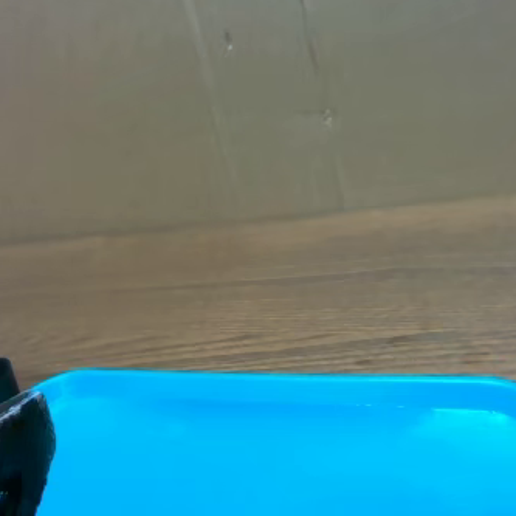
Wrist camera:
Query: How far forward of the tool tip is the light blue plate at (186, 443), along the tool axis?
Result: Roughly 7.1 inches ahead of the tips.
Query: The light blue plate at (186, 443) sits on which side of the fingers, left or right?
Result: That's left.
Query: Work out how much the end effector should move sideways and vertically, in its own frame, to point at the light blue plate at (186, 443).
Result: Shift 2.8 inches to the left and 8.0 inches down.
